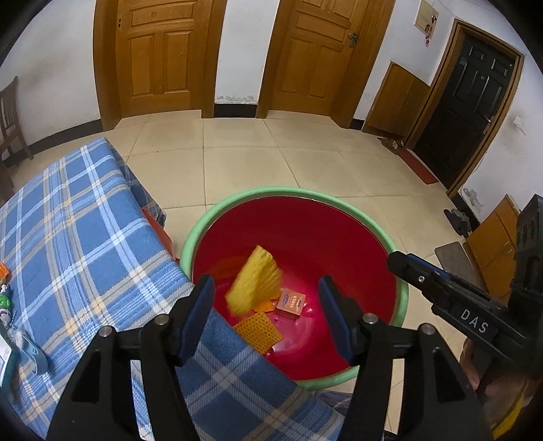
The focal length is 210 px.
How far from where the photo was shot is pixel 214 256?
0.263 m

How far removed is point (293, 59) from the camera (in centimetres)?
141.4

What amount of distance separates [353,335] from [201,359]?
0.347 ft

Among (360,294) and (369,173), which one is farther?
(369,173)

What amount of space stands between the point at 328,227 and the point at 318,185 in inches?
36.69

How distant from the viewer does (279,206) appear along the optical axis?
0.286 metres

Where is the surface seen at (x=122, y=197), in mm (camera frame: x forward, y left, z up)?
(188, 162, 30)

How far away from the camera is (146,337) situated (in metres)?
0.060

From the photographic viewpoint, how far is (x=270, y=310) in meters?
0.400

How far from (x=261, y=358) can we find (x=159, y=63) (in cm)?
191.9

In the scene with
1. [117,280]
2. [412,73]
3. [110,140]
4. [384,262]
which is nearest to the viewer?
[117,280]

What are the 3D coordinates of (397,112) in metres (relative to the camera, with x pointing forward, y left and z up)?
(1.778, -1.451, 1.267)

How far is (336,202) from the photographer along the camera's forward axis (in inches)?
10.69

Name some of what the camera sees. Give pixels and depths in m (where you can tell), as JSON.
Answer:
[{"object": "desk", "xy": [74, 244]}, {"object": "yellow foam net", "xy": [253, 285]}, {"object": "red basin", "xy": [339, 244], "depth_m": 0.306}]

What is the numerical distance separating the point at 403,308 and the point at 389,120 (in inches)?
96.34

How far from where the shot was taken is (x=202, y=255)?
0.222 metres

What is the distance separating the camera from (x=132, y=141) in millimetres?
1162
